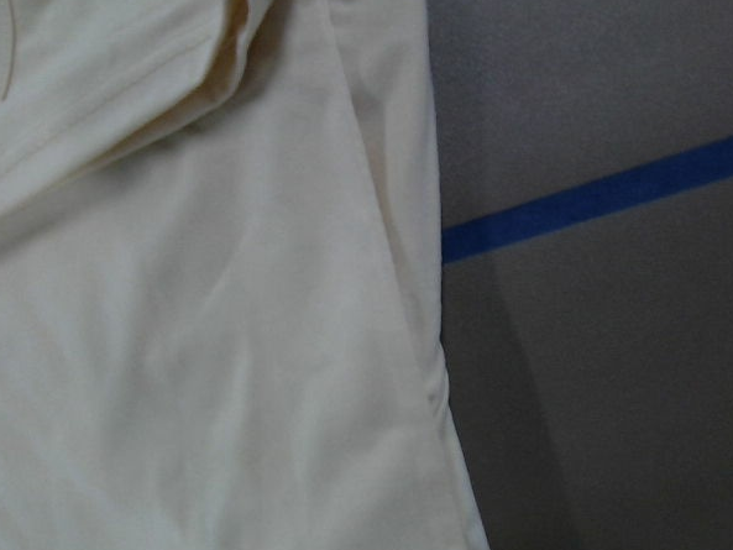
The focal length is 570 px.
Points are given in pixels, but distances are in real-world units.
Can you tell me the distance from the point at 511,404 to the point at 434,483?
0.105 ft

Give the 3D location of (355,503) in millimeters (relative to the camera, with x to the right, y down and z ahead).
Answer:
(-3, 68, 170)

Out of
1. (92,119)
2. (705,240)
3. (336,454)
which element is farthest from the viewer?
(92,119)

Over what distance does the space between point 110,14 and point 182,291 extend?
0.098 meters

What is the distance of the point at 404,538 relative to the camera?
16.6 cm

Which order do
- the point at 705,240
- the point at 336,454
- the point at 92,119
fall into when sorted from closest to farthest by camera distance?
the point at 705,240 < the point at 336,454 < the point at 92,119

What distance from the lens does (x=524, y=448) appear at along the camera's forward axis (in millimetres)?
160

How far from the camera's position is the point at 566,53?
0.160 m

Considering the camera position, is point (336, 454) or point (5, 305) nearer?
point (336, 454)

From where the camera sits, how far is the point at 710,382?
0.489 feet

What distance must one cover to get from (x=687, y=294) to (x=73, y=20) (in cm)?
21.3

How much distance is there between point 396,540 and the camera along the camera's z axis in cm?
16.7

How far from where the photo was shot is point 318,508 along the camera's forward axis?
17.2 cm

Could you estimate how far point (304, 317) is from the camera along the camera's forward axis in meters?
0.174

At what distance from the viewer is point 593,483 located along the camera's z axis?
15.5 centimetres

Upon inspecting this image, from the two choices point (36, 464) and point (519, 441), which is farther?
point (36, 464)

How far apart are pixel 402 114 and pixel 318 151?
0.028 m

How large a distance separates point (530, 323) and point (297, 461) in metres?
0.081

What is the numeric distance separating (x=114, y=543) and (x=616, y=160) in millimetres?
197

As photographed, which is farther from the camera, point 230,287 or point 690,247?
point 230,287

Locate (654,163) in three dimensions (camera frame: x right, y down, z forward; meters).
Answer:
(0.077, -0.030, 0.154)

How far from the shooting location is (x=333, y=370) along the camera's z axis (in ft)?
0.563

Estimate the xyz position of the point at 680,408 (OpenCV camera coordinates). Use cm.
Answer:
(8.3, 3.5, 15.1)
